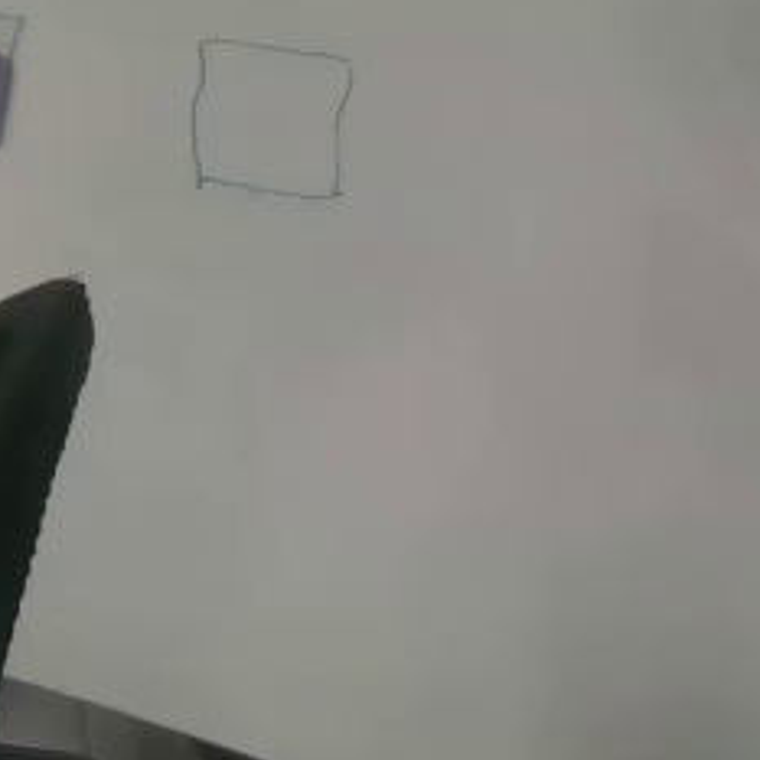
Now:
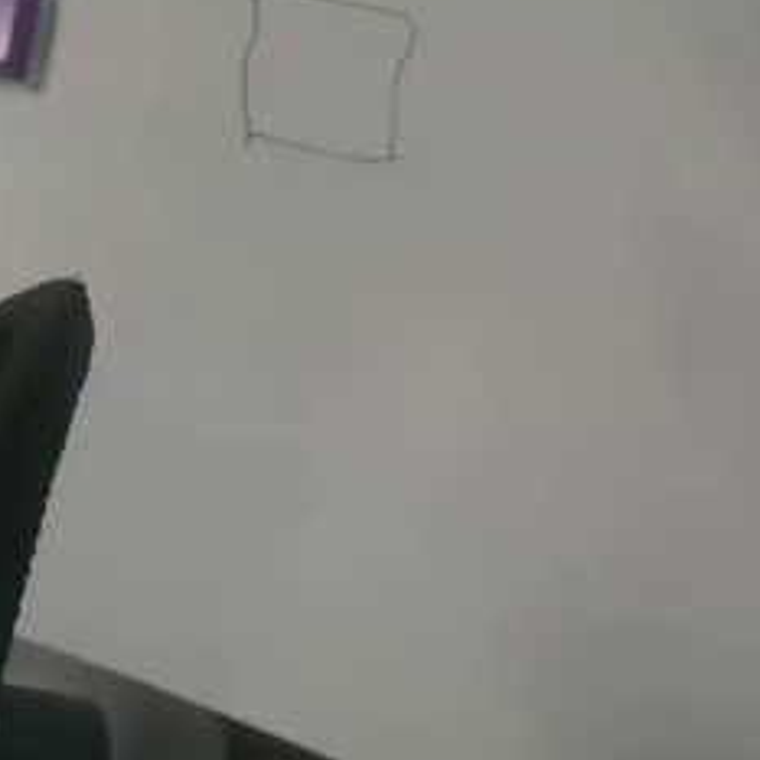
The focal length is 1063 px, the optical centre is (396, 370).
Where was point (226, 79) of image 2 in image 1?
[177, 128]
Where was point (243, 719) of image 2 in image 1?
[232, 748]
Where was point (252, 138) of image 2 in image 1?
[204, 182]
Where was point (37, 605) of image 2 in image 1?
[14, 642]
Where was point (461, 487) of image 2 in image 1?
[421, 506]
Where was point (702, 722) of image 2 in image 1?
[669, 724]
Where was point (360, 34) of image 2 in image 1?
[303, 78]
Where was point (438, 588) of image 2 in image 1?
[404, 606]
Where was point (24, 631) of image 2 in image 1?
[2, 669]
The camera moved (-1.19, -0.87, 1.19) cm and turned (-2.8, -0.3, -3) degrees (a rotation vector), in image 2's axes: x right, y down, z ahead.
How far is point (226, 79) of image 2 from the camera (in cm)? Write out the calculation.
In image 1: (177, 128)
Lens distortion: small
With the camera's turn undone = (177, 128) rotated by (2.8, 0.3, 3) degrees = (195, 62)
Parallax in x = 195 − 226 = -31 px
Pixels from centre = 195 − 396 = -201 px
Depth = (focal length × move right − pixels from centre × move ahead) ÷ parallax = (1063 × (-1.19) − (-201) × 1.19) ÷ (-31) = (-1264.97 − (-239.19)) ÷ (-31) = -1025.78 ÷ (-31) = 33.1 cm
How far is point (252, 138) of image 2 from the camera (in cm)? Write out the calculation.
In image 1: (204, 182)
Lens distortion: small
With the camera's turn undone = (204, 182) rotated by (2.8, 0.3, 3) degrees = (219, 118)
Parallax in x = 219 − 252 = -33 px
Pixels from centre = 219 − 396 = -177 px
Depth = (focal length × move right − pixels from centre × move ahead) ÷ parallax = (1063 × (-1.19) − (-177) × 1.19) ÷ (-33) = (-1264.97 − (-210.63)) ÷ (-33) = -1054.34 ÷ (-33) = 31.9 cm
